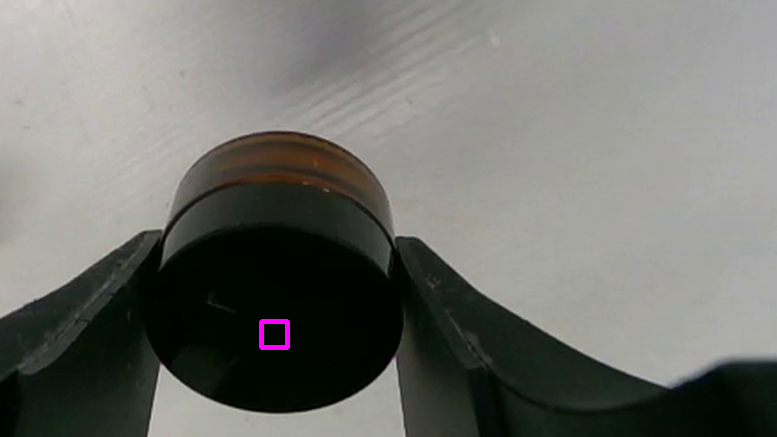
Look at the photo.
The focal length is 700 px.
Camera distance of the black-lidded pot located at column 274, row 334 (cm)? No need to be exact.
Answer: 12
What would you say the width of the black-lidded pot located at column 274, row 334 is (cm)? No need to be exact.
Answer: 4
